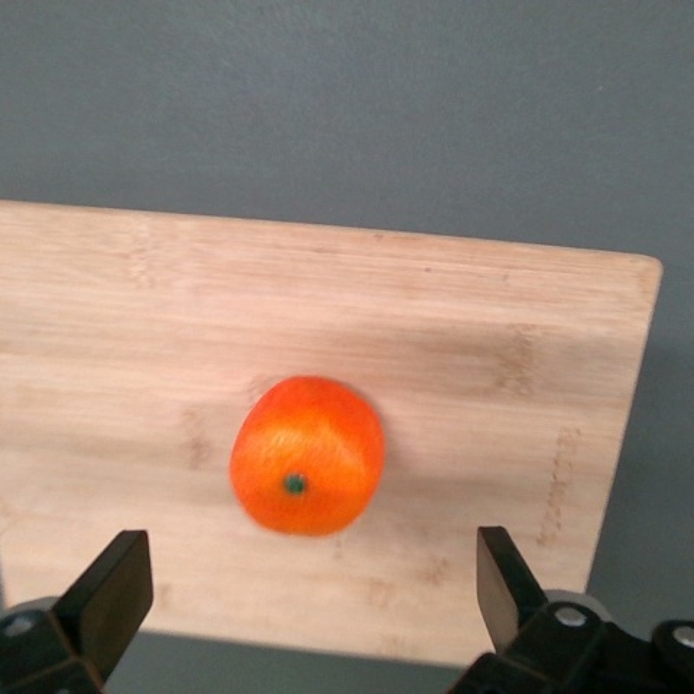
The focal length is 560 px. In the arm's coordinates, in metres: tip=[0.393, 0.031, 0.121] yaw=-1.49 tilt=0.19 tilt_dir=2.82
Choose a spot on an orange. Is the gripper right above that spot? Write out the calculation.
Orange: at (310, 447)
Going straight down, the gripper lands at: (337, 466)
Error right in the picture ≈ -0.010 m
Error up in the picture ≈ 0.008 m
Picture right, in the arm's axes = (cos(yaw), sin(yaw)) = (cos(-1.49), sin(-1.49)) = (0.081, -0.997)
Picture up, in the arm's axes = (-sin(yaw), cos(yaw)) = (0.997, 0.081)
Move = error right · picture right + error up · picture up = -0.010 · (0.081, -0.997) + 0.008 · (0.997, 0.081) = (0.007, 0.011) m
Goal = tip + move = (0.393, 0.031) + (0.007, 0.011) = (0.400, 0.042) m
Length of the move = √(0.007² + 0.011²) = 0.013 m
Lined up (within 0.02 m)? 0.013 < 0.02, so yes
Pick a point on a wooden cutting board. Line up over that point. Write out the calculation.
Wooden cutting board: at (133, 331)
Going straight down, the gripper lands at: (337, 466)
Error right in the picture ≈ -0.105 m
Error up in the picture ≈ 0.044 m
Picture right, in the arm's axes = (cos(yaw), sin(yaw)) = (cos(-1.49), sin(-1.49)) = (0.081, -0.997)
Picture up, in the arm's axes = (-sin(yaw), cos(yaw)) = (0.997, 0.081)
Move = error right · picture right + error up · picture up = -0.105 · (0.081, -0.997) + 0.044 · (0.997, 0.081) = (0.035, 0.108) m
Goal = tip + move = (0.393, 0.031) + (0.035, 0.108) = (0.428, 0.139) m
Length of the move = √(0.035² + 0.108²) = 0.114 m
Already lined up (within 0.02 m)? 0.114 ≥ 0.02, so no
